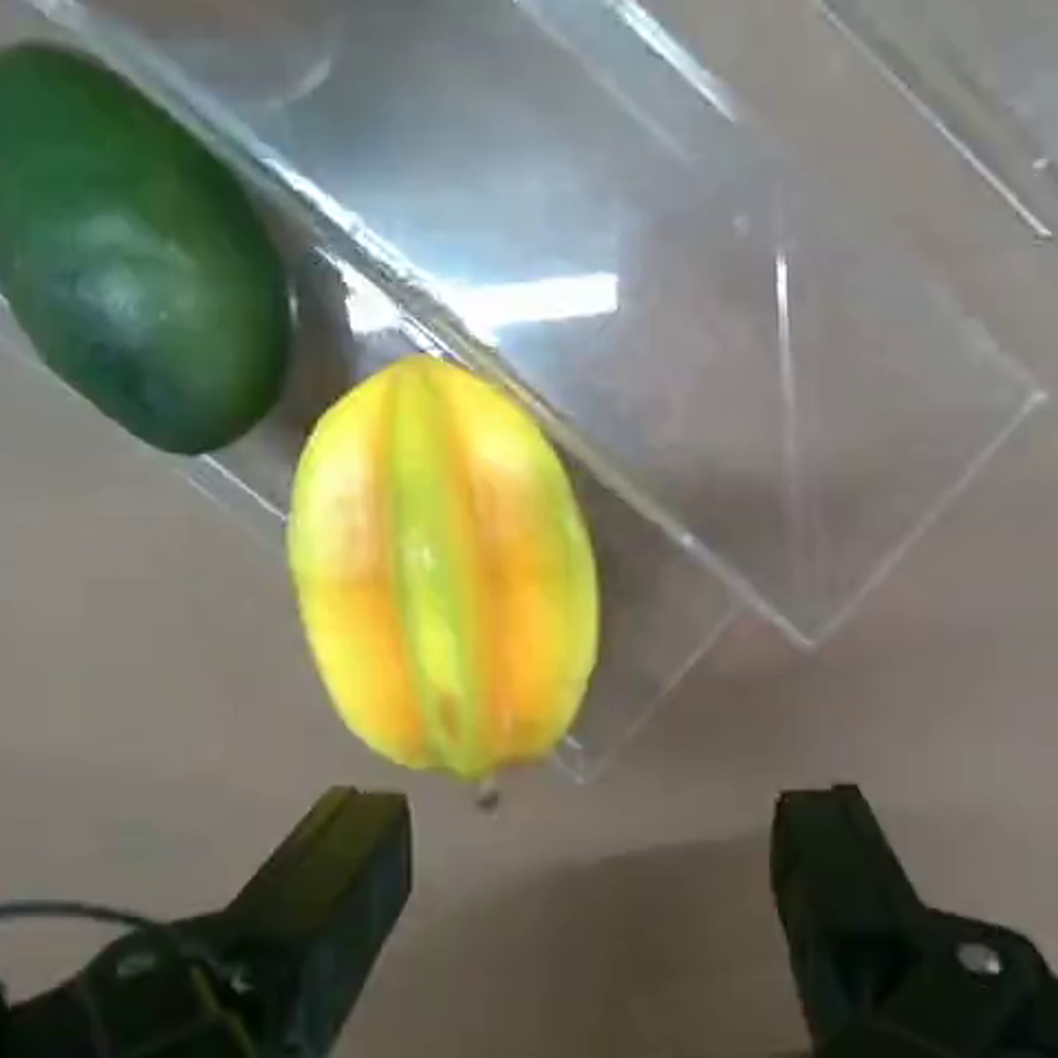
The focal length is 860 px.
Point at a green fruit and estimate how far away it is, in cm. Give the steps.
Location: (139, 270)
Opposite edges: (14, 310), (227, 173)
Span in pixels = √((227 - 14)² + (310 - 173)²) = 253 px
Physical span ≈ 5.5 cm
Distance = focal length × physical span / span in pixels = 860 × 5.5 / 253 = 18.7 cm
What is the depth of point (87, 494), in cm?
26.6
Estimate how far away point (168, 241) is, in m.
0.182
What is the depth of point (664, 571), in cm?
28.5
